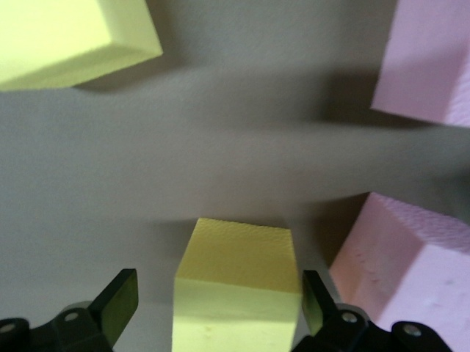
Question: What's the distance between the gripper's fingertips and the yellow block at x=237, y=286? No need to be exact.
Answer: Around 37 millimetres.

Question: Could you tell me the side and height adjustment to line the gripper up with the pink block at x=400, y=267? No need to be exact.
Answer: Right by 86 millimetres and up by 25 millimetres.

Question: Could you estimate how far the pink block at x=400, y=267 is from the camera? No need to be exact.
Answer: Around 130 millimetres.

